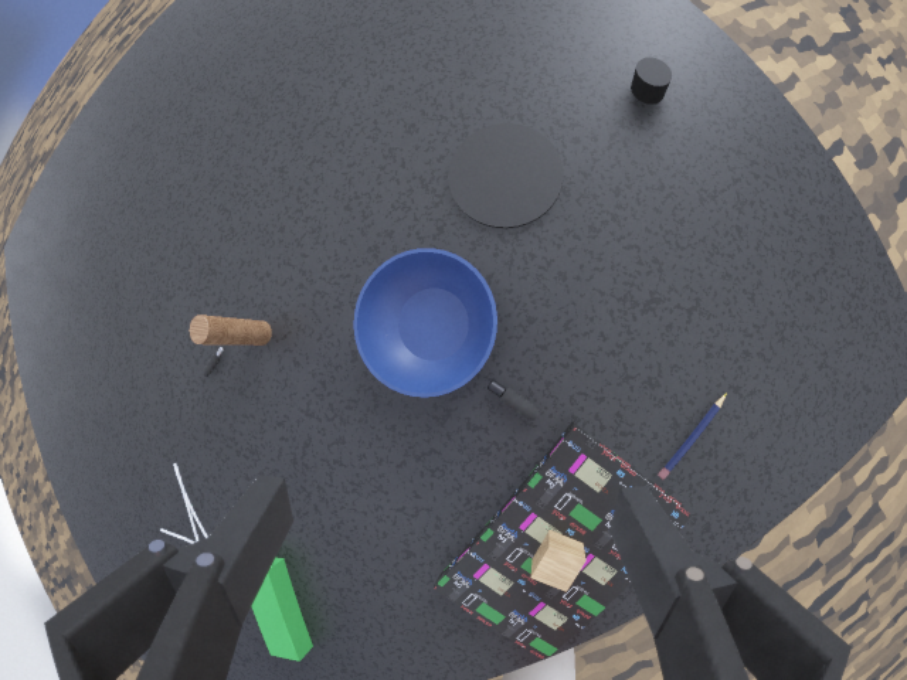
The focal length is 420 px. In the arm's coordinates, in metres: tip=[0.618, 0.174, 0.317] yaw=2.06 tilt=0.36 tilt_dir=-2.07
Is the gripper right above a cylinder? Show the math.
Cylinder: pixel (228, 330)
Where the gripper would land: (510, 409)
Offset right in the picture: about -0.229 m
Offset up in the picture: about 0.056 m
Picture right, in the arm's axes = (cos(yaw), sin(yaw)) = (cos(2.06), sin(2.06)) = (-0.470, 0.883)
Picture up, in the arm's axes = (-sin(yaw), cos(yaw)) = (-0.883, -0.470)
Move = offset right * picture right + offset up * picture up = -0.229 * (-0.470, 0.883) + 0.056 * (-0.883, -0.470) = (0.058, -0.229) m
Target = tip + move = (0.618, 0.174) + (0.058, -0.229) = (0.676, -0.055) m
Length of the move = sqrt(0.058^2 + (-0.229)^2) = 0.236 m
Lined up (within 0.02 m)? 0.236 >= 0.02, so no
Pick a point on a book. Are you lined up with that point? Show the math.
Book: pixel (522, 527)
Where the gripper would land: (510, 409)
Offset right in the picture: about 0.016 m
Offset up in the picture: about -0.093 m
Picture right, in the arm's axes = (cos(yaw), sin(yaw)) = (cos(2.06), sin(2.06)) = (-0.470, 0.883)
Picture up, in the arm's axes = (-sin(yaw), cos(yaw)) = (-0.883, -0.470)
Move = offset right * picture right + offset up * picture up = 0.016 * (-0.470, 0.883) + (-0.093) * (-0.883, -0.470) = (0.075, 0.058) m
Target = tip + move = (0.618, 0.174) + (0.075, 0.058) = (0.693, 0.232) m
Length of the move = sqrt(0.075^2 + 0.058^2) = 0.095 m
Lined up (within 0.02 m)? 0.095 >= 0.02, so no
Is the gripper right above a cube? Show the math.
Cube: pixel (557, 561)
Where the gripper would land: (510, 409)
Offset right in the picture: about 0.046 m
Offset up in the picture: about -0.106 m
Picture right, in the arm's axes = (cos(yaw), sin(yaw)) = (cos(2.06), sin(2.06)) = (-0.470, 0.883)
Picture up, in the arm's axes = (-sin(yaw), cos(yaw)) = (-0.883, -0.470)
Move = offset right * picture right + offset up * picture up = 0.046 * (-0.470, 0.883) + (-0.106) * (-0.883, -0.470) = (0.072, 0.090) m
Target = tip + move = (0.618, 0.174) + (0.072, 0.090) = (0.690, 0.264) m
Length of the move = sqrt(0.072^2 + 0.090^2) = 0.115 m
Lined up (within 0.02 m)? 0.115 >= 0.02, so no
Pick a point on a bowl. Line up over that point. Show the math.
Bowl: pixel (425, 322)
Where the gripper would land: (510, 409)
Offset right in the picture: about -0.071 m
Offset up in the picture: about 0.068 m
Picture right, in the arm's axes = (cos(yaw), sin(yaw)) = (cos(2.06), sin(2.06)) = (-0.470, 0.883)
Picture up, in the arm's axes = (-sin(yaw), cos(yaw)) = (-0.883, -0.470)
Move = offset right * picture right + offset up * picture up = -0.071 * (-0.470, 0.883) + 0.068 * (-0.883, -0.470) = (-0.027, -0.095) m
Target = tip + move = (0.618, 0.174) + (-0.027, -0.095) = (0.591, 0.079) m
Length of the move = sqrt((-0.027)^2 + (-0.095)^2) = 0.099 m
Lined up before moving (within 0.02 m)? 0.099 >= 0.02, so no
